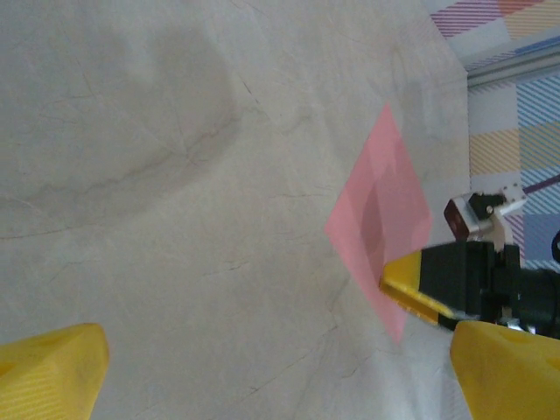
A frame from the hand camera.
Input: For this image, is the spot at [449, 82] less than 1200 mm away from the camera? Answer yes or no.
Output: yes
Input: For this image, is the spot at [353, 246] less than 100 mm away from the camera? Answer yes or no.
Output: no
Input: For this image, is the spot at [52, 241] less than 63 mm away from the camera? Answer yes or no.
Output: no
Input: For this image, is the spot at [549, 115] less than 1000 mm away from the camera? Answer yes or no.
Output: yes
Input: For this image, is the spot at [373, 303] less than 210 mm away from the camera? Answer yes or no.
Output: no
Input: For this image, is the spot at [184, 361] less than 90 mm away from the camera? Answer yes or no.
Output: no
